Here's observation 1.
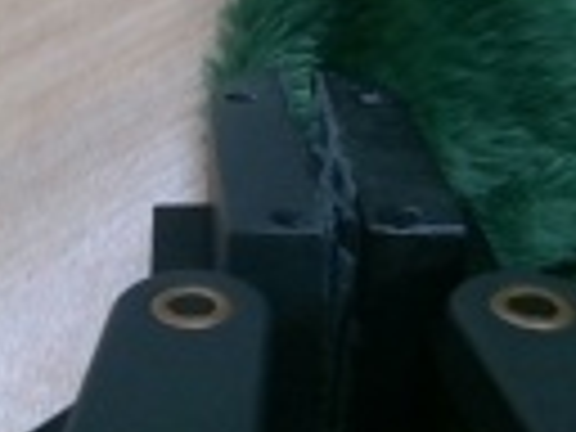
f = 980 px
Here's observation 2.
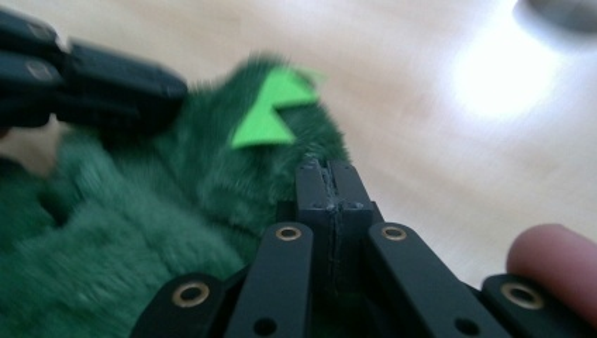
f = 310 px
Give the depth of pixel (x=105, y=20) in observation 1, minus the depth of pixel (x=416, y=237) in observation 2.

5.7 centimeters

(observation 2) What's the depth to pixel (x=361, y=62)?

15.1 centimeters

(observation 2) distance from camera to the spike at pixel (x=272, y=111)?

9.3 centimeters

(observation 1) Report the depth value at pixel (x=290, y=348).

8.2 centimeters

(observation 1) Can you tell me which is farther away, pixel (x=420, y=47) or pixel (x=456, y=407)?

Pixel (x=420, y=47)

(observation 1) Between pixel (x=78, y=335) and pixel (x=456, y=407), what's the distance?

5.0 centimeters

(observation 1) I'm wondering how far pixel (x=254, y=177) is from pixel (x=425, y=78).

2.4 centimeters

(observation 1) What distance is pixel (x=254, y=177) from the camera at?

8.6 centimeters

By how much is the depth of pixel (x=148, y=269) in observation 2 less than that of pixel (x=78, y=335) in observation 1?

3.4 centimeters

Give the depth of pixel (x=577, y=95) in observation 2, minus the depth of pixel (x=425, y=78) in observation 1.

3.8 centimeters

